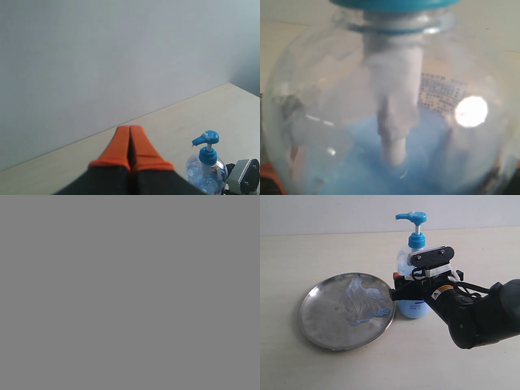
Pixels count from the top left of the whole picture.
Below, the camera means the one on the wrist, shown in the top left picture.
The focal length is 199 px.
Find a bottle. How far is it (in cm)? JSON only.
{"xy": [206, 166], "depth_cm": 42.6}
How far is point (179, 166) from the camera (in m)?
0.638
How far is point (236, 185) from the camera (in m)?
0.359
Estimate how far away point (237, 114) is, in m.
0.856
